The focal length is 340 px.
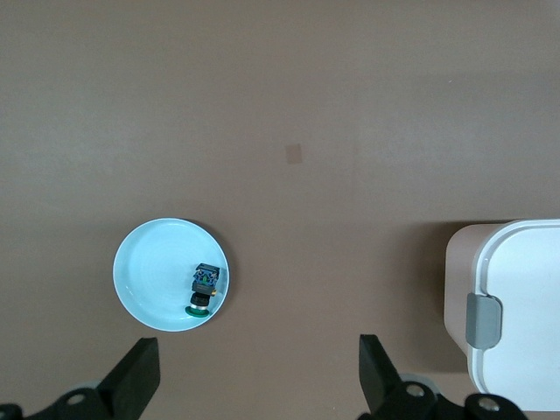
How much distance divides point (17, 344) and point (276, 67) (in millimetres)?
629

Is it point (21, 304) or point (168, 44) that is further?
point (21, 304)

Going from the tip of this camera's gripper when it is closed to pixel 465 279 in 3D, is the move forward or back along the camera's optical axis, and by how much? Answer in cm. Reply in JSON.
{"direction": "forward", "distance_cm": 26.5}

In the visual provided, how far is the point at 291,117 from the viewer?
52.5 cm

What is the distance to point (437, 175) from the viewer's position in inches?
20.87

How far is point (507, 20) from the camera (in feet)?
1.657

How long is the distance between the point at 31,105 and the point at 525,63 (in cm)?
76.8

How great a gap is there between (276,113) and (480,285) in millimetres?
364

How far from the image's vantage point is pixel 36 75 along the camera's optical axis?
1.720ft

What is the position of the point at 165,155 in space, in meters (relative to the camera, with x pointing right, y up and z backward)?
(-0.184, 0.092, -0.534)

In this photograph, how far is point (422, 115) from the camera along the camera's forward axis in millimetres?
521

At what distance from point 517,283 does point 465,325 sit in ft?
0.258

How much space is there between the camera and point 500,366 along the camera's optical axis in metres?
0.400

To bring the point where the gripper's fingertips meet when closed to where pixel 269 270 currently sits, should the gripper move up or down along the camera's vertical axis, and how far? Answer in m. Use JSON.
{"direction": "down", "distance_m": 0.030}

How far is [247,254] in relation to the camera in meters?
0.548

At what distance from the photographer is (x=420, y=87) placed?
51.7 cm

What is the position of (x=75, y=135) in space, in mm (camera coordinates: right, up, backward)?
(-328, 125, -533)

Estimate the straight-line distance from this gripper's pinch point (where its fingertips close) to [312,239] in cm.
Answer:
38.5

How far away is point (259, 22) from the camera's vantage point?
1.676ft

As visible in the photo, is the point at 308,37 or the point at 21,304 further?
the point at 21,304

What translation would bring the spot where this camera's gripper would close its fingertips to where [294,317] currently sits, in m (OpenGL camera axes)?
(0.030, -0.108, -0.393)

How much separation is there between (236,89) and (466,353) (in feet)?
1.604

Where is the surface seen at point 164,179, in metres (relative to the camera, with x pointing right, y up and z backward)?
(-0.187, 0.054, -0.538)

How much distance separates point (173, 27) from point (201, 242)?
13.16 inches

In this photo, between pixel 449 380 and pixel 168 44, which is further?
pixel 449 380
